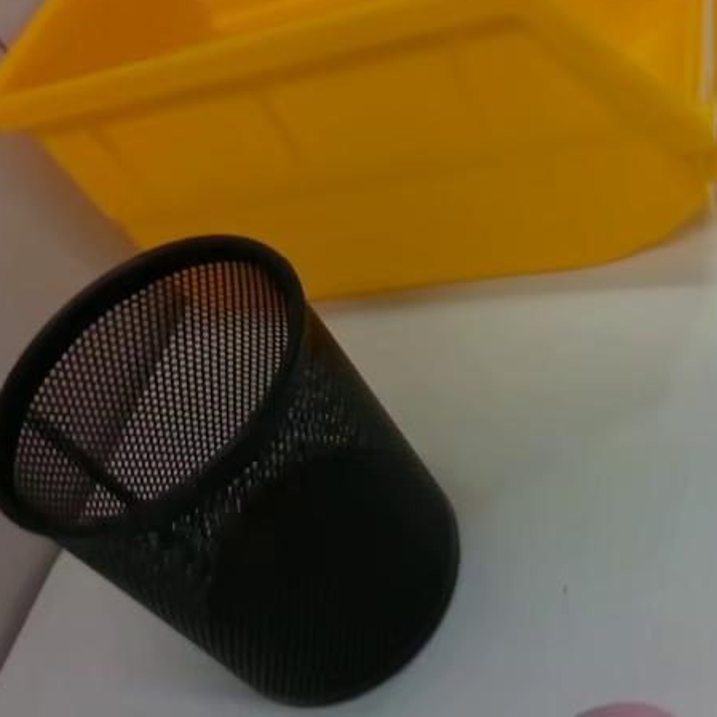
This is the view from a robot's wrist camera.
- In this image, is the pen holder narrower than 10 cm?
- yes
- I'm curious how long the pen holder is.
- about 13.0 cm
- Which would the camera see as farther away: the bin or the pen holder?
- the bin
